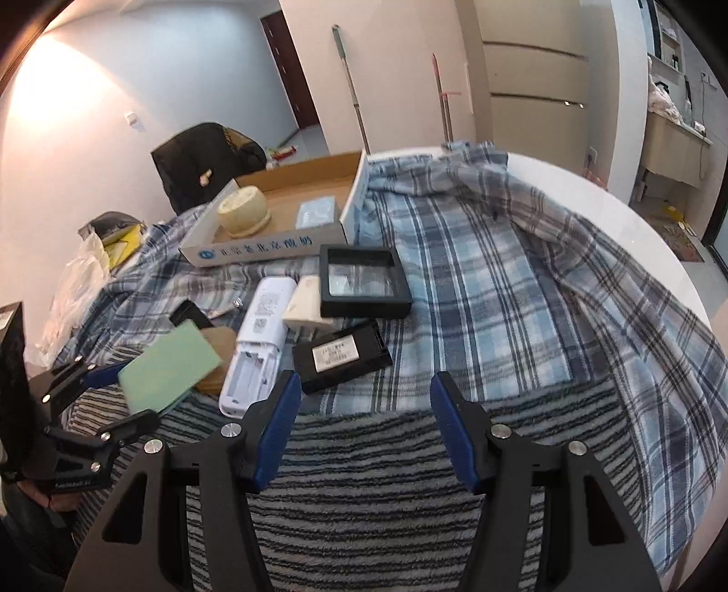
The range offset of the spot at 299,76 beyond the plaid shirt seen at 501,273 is 283 cm.
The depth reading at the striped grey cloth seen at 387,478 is 12 cm.
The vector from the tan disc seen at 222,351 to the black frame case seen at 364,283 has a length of 14 cm.
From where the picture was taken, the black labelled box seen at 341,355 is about 19 cm away.
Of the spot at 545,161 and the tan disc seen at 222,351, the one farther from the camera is the spot at 545,161.
